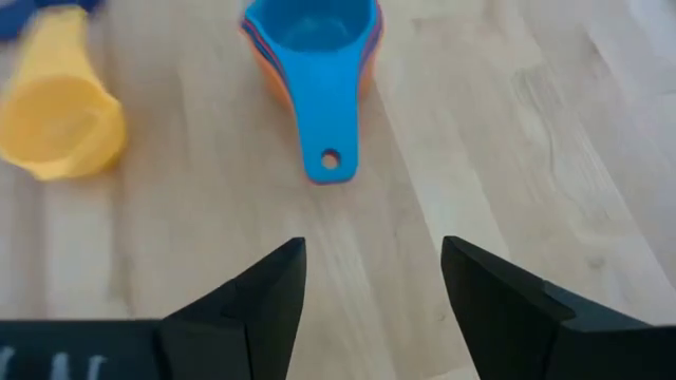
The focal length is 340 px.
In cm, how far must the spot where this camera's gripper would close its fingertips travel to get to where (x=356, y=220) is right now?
11.1

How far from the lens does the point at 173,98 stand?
0.792ft

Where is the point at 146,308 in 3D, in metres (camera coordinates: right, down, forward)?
(-0.112, 0.067, 0.196)

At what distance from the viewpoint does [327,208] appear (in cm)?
22.1

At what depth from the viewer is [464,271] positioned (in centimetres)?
8.9

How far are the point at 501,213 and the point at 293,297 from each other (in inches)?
7.25

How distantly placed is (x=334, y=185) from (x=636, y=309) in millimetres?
204

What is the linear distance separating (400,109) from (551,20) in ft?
0.53

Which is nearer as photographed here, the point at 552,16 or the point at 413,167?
the point at 413,167

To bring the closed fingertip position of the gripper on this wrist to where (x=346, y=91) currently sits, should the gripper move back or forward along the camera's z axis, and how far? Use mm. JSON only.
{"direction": "forward", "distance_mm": 72}

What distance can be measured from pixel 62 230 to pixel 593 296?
33.2 centimetres

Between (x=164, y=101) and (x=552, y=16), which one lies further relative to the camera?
(x=552, y=16)

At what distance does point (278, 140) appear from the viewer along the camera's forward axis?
0.771 ft

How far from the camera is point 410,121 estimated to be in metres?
0.24

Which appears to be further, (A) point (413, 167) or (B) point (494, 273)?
(A) point (413, 167)

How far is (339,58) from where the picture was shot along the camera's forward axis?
7.24 inches

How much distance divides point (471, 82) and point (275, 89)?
147 mm

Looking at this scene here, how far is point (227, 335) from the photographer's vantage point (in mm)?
51

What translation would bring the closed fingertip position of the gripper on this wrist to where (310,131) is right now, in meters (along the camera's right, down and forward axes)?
(-0.026, -0.050, 0.068)

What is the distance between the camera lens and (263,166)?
0.750 feet

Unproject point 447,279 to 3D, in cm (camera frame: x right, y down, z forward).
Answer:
(3.2, 2.6, 10.2)

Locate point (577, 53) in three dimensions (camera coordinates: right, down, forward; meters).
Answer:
(0.192, -0.112, 0.273)

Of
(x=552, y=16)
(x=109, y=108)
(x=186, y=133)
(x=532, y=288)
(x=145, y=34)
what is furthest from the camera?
(x=552, y=16)

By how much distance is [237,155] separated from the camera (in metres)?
0.23

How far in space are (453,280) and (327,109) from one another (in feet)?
0.38

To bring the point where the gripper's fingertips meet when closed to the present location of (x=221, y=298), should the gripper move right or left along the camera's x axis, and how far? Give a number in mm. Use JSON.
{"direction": "left", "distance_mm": 33}

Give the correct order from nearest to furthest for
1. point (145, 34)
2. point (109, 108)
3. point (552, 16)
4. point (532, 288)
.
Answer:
point (532, 288) < point (109, 108) < point (145, 34) < point (552, 16)
